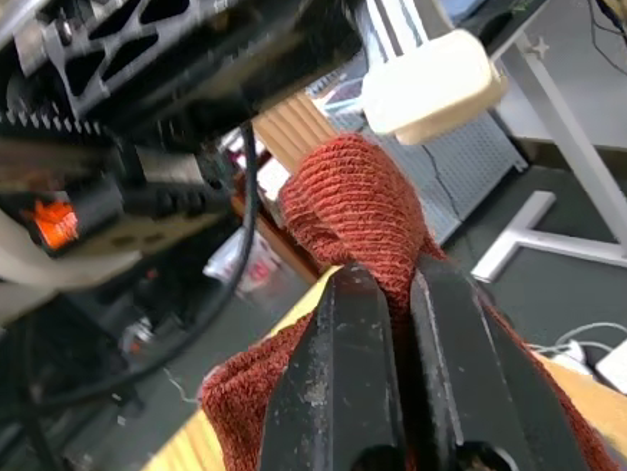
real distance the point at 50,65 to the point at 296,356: 85 mm
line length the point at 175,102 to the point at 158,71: 8 mm
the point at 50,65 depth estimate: 116 mm
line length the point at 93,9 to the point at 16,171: 38 mm
